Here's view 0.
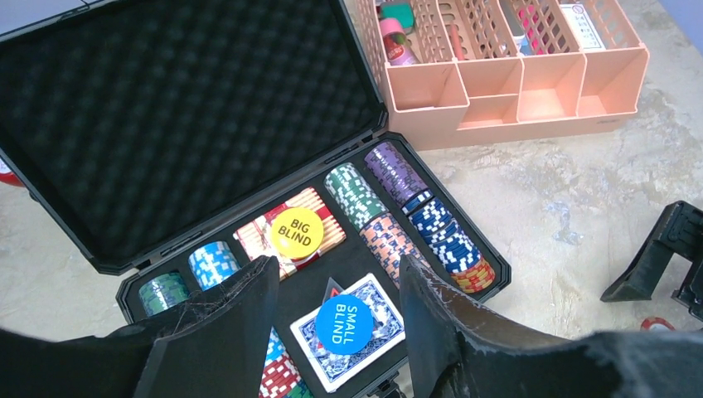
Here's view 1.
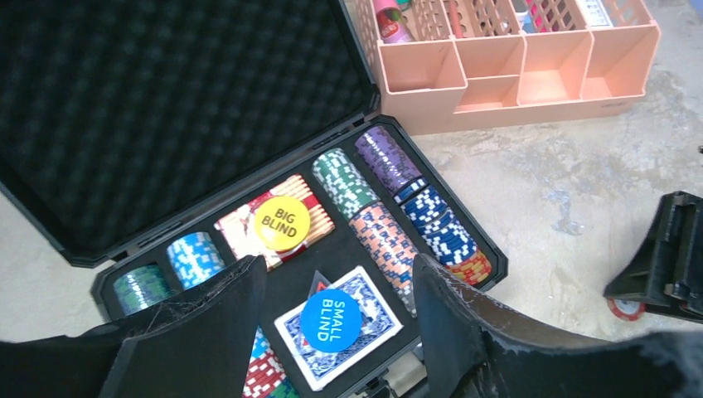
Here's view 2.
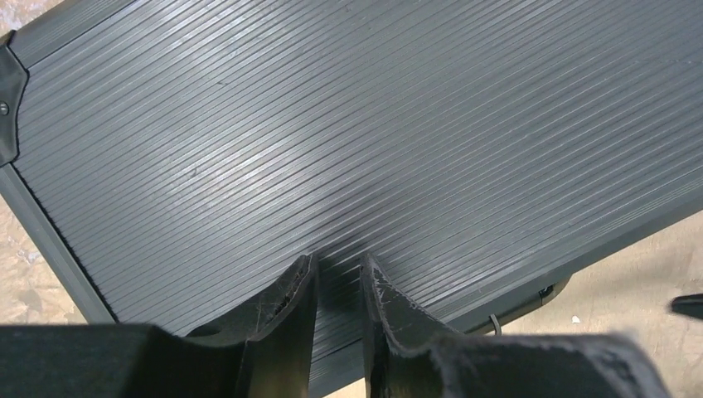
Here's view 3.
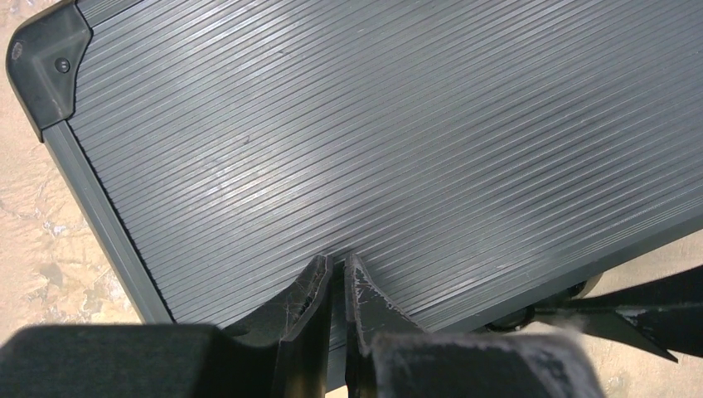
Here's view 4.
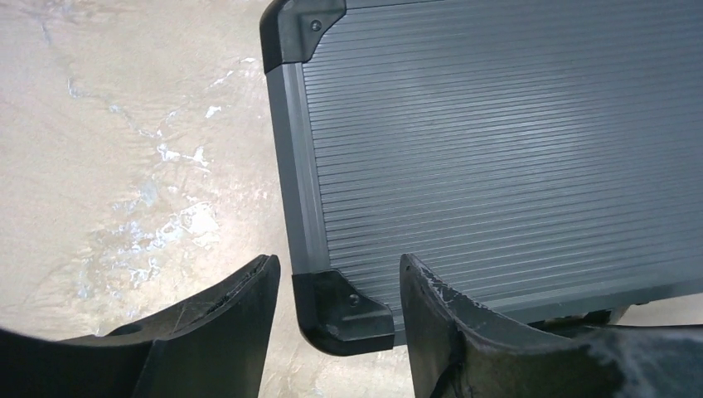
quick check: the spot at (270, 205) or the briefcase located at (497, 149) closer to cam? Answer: the briefcase located at (497, 149)
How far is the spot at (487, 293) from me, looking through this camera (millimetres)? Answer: 193 millimetres
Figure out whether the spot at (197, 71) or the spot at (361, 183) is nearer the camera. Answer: the spot at (361, 183)
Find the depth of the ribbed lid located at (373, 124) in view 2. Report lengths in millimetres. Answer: 143 millimetres
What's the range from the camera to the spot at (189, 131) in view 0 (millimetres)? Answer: 351 millimetres
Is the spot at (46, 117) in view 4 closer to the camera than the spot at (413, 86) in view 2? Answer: no
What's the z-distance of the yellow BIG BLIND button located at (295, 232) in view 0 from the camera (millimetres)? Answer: 334 millimetres
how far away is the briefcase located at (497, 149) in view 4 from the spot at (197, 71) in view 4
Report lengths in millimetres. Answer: 238 millimetres
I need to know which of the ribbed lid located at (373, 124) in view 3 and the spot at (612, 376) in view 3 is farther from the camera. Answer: the spot at (612, 376) in view 3
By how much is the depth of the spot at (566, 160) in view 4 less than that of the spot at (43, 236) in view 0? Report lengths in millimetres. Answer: 199 millimetres
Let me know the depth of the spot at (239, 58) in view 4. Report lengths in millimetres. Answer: 288 millimetres
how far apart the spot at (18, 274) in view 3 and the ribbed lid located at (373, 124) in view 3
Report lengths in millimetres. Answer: 293 millimetres
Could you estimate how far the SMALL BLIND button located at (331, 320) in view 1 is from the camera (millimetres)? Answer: 288 millimetres
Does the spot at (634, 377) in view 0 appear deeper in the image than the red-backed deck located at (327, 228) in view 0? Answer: no
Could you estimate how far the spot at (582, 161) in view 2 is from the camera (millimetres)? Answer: 143 millimetres
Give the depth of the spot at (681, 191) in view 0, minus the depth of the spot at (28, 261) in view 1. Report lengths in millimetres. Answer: 90 millimetres
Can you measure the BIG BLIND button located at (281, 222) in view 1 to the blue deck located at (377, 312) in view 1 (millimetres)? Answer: 115 millimetres
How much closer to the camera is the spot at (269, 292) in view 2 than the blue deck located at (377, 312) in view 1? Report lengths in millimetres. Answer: 209 millimetres
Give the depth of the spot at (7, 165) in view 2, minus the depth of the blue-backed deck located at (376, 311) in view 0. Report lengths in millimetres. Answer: -177 millimetres
